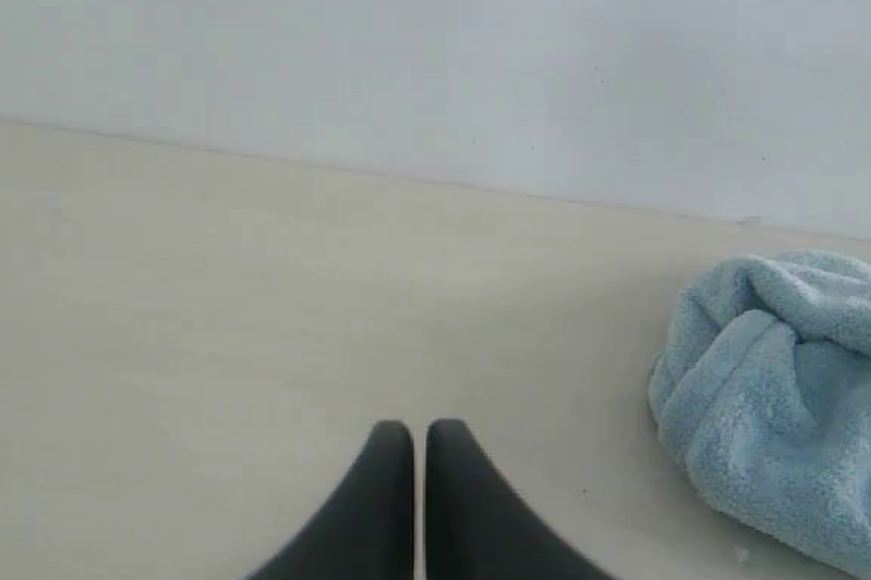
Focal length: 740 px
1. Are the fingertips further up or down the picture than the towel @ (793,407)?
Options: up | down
down
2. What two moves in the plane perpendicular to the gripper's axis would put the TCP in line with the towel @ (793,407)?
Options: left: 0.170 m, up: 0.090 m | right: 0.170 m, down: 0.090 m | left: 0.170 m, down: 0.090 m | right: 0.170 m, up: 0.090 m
right: 0.170 m, down: 0.090 m
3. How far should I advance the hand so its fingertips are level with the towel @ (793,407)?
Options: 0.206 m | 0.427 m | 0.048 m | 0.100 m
0.206 m
